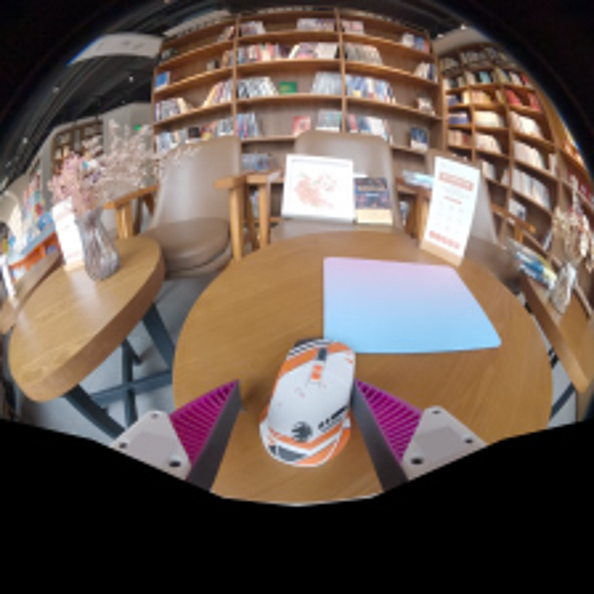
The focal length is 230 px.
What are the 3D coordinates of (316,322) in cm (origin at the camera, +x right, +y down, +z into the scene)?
(2.3, 3.1, 27.5)

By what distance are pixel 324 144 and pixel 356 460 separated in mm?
1095

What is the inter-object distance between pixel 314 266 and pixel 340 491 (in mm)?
324

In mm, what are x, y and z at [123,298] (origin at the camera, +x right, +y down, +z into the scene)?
(-289, 4, 305)

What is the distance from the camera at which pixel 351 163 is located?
0.841 meters

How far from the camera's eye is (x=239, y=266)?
38.3 cm

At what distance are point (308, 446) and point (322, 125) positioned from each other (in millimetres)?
1928

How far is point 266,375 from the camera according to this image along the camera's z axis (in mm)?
215

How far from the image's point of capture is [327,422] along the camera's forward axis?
0.440 feet

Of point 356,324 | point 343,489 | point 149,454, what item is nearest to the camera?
point 149,454

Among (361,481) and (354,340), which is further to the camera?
(354,340)

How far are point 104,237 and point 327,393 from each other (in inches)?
19.63

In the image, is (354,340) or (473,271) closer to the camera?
(354,340)

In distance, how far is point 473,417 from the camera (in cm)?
15.3

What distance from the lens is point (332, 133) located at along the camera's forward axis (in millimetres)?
867

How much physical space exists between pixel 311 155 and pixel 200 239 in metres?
0.604

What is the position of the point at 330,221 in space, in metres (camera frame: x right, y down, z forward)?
(0.125, -0.285, 0.850)

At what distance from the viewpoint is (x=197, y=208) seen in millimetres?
965

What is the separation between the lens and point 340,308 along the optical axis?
28.9 centimetres

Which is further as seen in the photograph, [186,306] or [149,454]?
[186,306]

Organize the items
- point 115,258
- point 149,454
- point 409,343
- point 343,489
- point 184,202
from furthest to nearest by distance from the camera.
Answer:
point 184,202 → point 115,258 → point 409,343 → point 343,489 → point 149,454

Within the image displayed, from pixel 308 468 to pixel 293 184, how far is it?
0.929 m

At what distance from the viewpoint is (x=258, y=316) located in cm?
28.2
